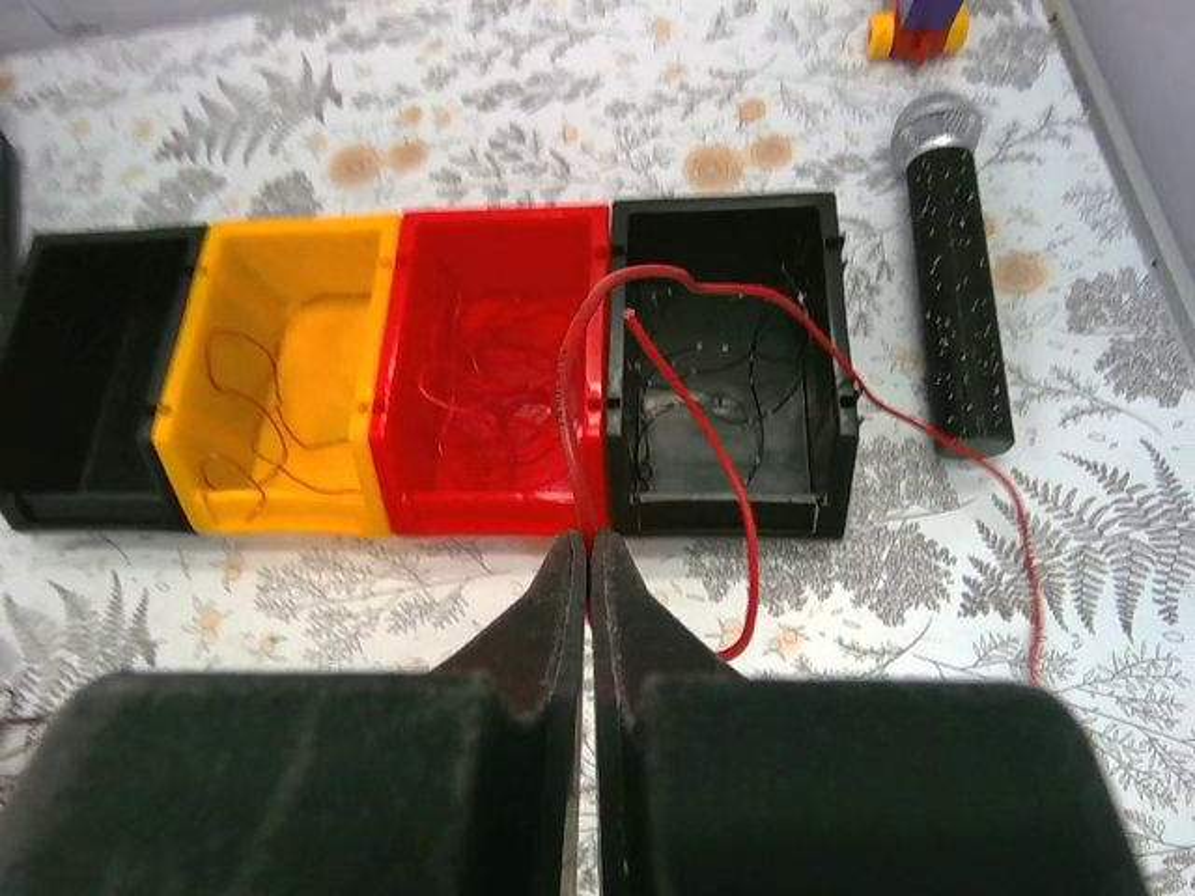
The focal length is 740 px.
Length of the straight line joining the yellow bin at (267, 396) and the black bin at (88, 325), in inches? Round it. 5 inches.
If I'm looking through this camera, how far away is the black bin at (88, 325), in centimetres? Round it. 48 centimetres.
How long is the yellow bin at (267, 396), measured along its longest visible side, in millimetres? 182 millimetres.
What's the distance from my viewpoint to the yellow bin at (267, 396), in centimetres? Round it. 47 centimetres.
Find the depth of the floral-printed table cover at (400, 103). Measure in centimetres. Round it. 55 centimetres.
